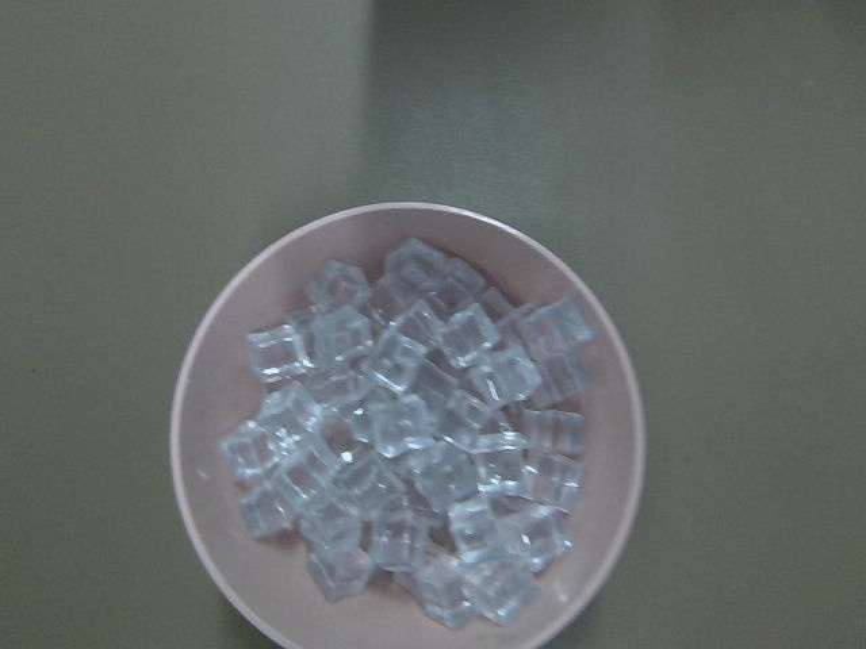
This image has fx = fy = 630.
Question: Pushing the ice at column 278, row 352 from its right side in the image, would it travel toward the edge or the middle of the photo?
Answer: the edge

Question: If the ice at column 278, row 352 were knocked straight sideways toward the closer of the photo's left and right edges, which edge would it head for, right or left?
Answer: left

